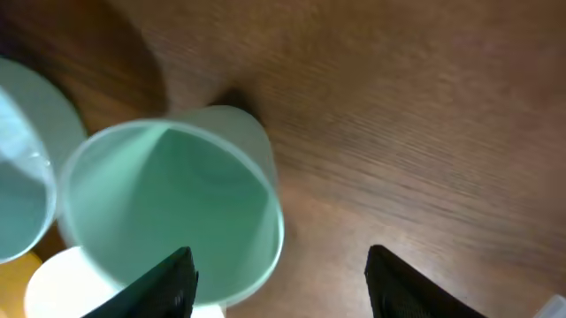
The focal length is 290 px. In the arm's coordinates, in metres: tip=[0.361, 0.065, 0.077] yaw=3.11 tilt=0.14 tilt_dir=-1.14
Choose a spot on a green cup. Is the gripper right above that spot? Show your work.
Green cup: at (168, 189)
Going straight down, the gripper lands at: (282, 252)
Error right in the picture: about -0.068 m
Error up in the picture: about -0.005 m, after correcting for the viewing angle (in raw pixels, the point is above the landing spot)
Picture right, in the arm's axes = (cos(yaw), sin(yaw)) = (cos(3.11), sin(3.11)) = (-1.000, 0.032)
Picture up, in the arm's axes = (-sin(yaw), cos(yaw)) = (-0.032, -1.000)
Move = error right * picture right + error up * picture up = -0.068 * (-1.000, 0.032) + (-0.005) * (-0.032, -1.000) = (0.068, 0.003) m
Goal = tip + move = (0.361, 0.065) + (0.068, 0.003) = (0.429, 0.068) m
Distance to move = sqrt(0.068^2 + 0.003^2) = 0.068 m
Lined up (within 0.02 m)? 0.068 >= 0.02, so no
